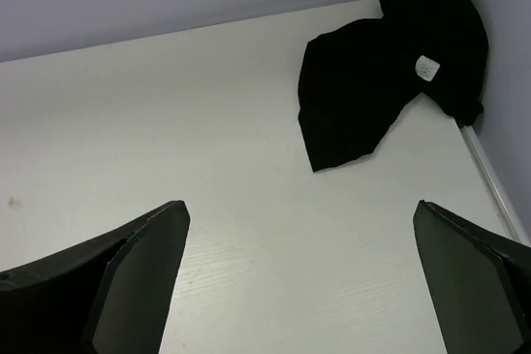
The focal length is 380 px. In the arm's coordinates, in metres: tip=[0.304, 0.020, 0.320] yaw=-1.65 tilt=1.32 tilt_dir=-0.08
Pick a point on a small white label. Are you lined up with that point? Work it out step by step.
Small white label: at (427, 68)
Spot straight below the gripper: (309, 302)
Offset right in the image ≈ 0.171 m
Offset up in the image ≈ 0.303 m
Image right, in the arm's axes = (cos(yaw), sin(yaw)) = (cos(-1.65), sin(-1.65)) = (-0.079, -0.997)
Image up, in the arm's axes = (-sin(yaw), cos(yaw)) = (0.997, -0.079)
Move = offset right × image right + offset up × image up = 0.171 × (-0.079, -0.997) + 0.303 × (0.997, -0.079) = (0.289, -0.194) m
Goal = tip + move = (0.304, 0.020) + (0.289, -0.194) = (0.593, -0.174) m
Distance to move = √(0.289² + (-0.194)²) = 0.348 m
Lined up (within 0.02 m)? 0.348 ≥ 0.02, so no
